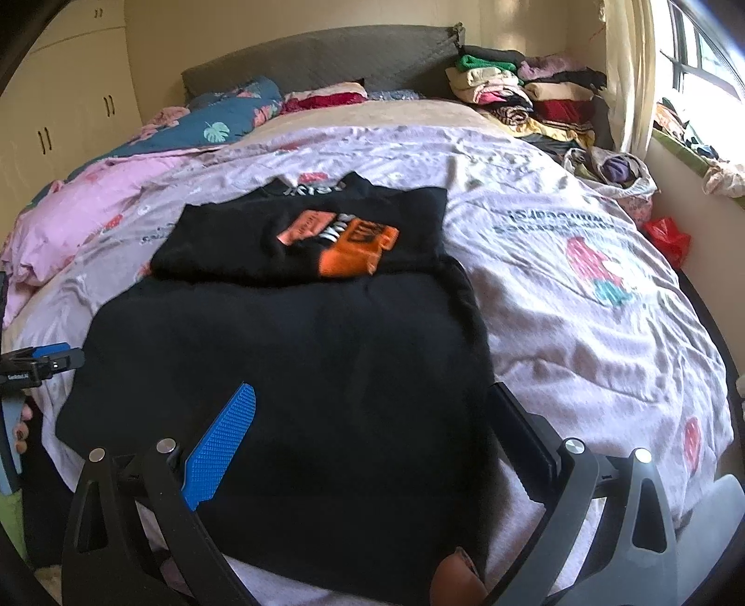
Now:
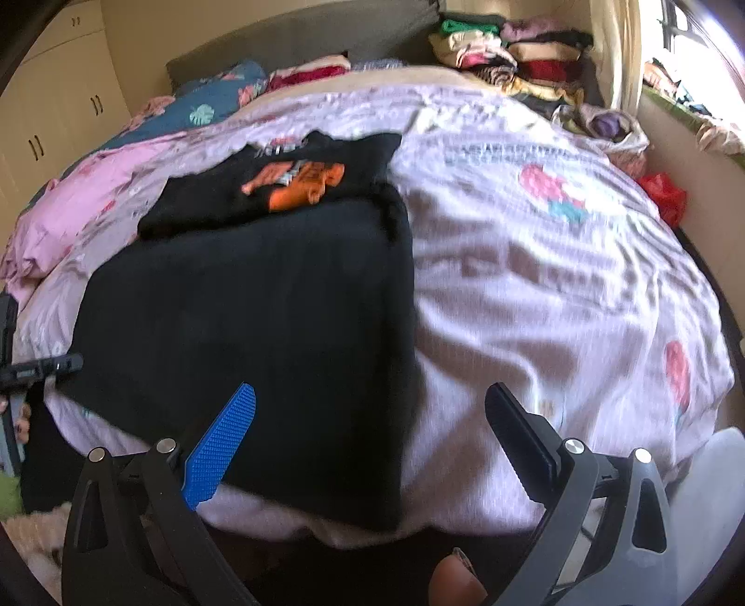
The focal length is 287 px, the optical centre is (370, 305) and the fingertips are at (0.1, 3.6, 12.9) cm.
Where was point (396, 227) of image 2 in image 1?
[471, 321]
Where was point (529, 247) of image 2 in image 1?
[591, 346]
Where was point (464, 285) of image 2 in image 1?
[538, 388]
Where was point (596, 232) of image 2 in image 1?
[634, 314]
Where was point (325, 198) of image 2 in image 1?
[381, 266]
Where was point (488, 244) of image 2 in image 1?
[559, 344]
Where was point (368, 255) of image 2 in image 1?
[449, 356]
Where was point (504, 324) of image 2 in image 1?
[570, 424]
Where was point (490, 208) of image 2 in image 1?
[550, 296]
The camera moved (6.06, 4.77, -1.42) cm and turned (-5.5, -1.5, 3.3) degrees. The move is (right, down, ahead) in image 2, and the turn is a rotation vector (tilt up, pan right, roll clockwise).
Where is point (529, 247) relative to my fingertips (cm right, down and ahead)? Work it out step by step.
Same point in image 1: (591, 346)
Lens distortion: too large to triangulate
Estimated depth ≈ 18.3 cm
Right of the camera ≈ 11.6 cm
Down from the camera ≈ -4.2 cm
From the fingertips = (right, down, depth) - fingertips = (11.6, -4.2, 18.3) - (0.1, 3.6, 12.9) = (11.5, -7.8, 5.4) cm
Between the fingers? no
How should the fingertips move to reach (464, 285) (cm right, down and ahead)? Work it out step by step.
Same point in image 1: (538, 388)
Lens distortion: too large to triangulate
Estimated depth ≈ 18.0 cm
Right of the camera ≈ 6.1 cm
Down from the camera ≈ -1.3 cm
From the fingertips = (right, down, depth) - fingertips = (6.1, -1.3, 18.0) - (0.1, 3.6, 12.9) = (6.0, -4.9, 5.1) cm
Between the fingers? no
